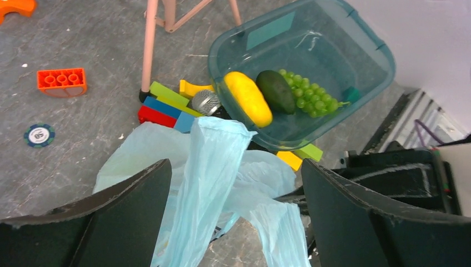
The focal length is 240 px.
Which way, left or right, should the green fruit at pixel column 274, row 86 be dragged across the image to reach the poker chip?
Left
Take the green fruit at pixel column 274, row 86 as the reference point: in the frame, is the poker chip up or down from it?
Down
